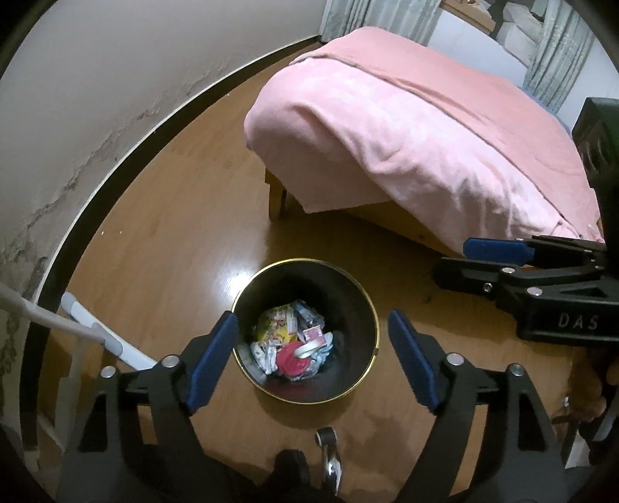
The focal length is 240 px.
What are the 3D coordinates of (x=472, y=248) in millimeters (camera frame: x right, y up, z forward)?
(129, 2, 158)

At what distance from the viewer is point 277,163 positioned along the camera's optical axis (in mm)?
403

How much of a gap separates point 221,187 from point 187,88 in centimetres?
57.1

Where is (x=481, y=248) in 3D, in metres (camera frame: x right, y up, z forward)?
(0.135, 0.003, 0.152)

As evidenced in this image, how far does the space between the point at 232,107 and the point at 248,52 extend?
1.552 feet

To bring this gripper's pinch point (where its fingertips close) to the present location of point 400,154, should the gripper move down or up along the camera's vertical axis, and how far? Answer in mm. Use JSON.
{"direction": "up", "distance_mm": 190}

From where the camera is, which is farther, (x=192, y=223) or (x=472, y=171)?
(x=192, y=223)

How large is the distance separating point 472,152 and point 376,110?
24.8cm

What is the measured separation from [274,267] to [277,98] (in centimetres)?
29.0

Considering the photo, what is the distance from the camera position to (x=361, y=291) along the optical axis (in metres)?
0.42

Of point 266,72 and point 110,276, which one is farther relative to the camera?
point 266,72

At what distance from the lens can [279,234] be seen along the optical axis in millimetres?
729

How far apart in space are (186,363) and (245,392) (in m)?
0.55

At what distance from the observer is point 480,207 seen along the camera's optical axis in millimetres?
370

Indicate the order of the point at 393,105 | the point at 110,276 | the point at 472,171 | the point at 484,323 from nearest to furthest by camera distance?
the point at 472,171 < the point at 393,105 < the point at 110,276 < the point at 484,323

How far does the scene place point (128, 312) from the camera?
1.702ft

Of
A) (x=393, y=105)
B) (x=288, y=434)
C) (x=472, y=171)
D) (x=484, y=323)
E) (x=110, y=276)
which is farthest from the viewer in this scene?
(x=484, y=323)

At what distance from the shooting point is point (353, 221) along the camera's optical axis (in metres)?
0.81

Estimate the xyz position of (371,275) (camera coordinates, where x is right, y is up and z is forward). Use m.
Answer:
(0.191, -0.074, 0.727)

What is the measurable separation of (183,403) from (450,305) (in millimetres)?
871

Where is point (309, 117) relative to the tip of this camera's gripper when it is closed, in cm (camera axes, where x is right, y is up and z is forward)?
(-0.1, 24.1, 19.4)

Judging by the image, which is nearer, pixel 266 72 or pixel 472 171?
pixel 472 171

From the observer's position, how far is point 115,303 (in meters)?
0.52

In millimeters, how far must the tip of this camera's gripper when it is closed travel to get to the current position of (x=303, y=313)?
422

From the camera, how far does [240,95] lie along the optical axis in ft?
3.56

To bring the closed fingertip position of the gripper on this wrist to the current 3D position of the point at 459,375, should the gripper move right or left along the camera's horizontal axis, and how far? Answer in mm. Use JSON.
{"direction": "right", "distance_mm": 55}

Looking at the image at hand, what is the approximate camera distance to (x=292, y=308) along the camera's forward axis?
0.54m
